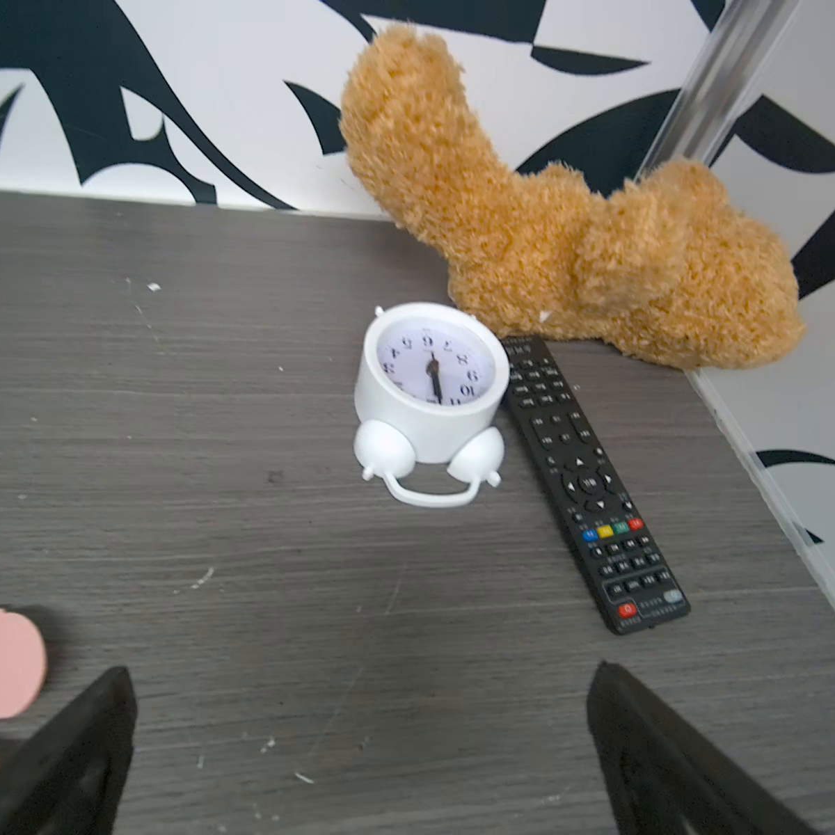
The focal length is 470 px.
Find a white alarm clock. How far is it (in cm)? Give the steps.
Pixel: (431, 384)
Opposite edges: (355, 400), (496, 409)
Size in pixels = √((496 - 355)² + (409 - 400)²) = 141 px
Actual size ≈ 8.1 cm
Distance = focal length · actual size / size in pixels = 470 · 8.1 / 141 = 27.0 cm
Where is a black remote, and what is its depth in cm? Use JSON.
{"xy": [621, 561], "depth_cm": 24.1}
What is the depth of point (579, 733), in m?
0.203
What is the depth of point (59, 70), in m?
0.379
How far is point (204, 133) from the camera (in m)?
0.420
